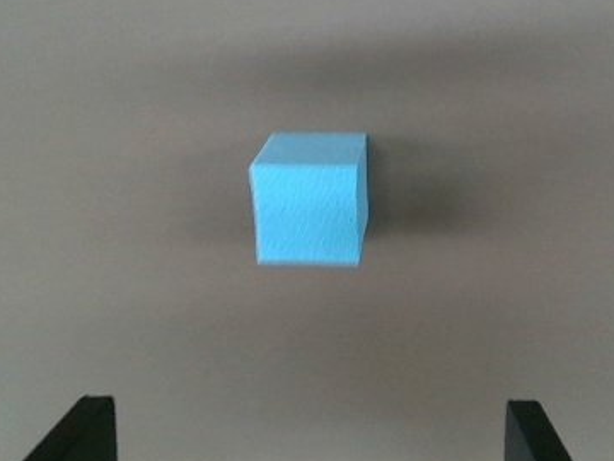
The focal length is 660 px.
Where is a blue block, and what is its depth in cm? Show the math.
Location: (309, 180)
Edge pixels: (308, 134), (308, 263)
Apparent size = 263 − 134 = 129 px
Actual size ≈ 7.8 cm
Depth = focal length × actual size / apparent size = 660 × 7.8 / 129 = 39.9 cm
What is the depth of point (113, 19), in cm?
39.8
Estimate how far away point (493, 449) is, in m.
0.491
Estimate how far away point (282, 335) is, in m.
0.472
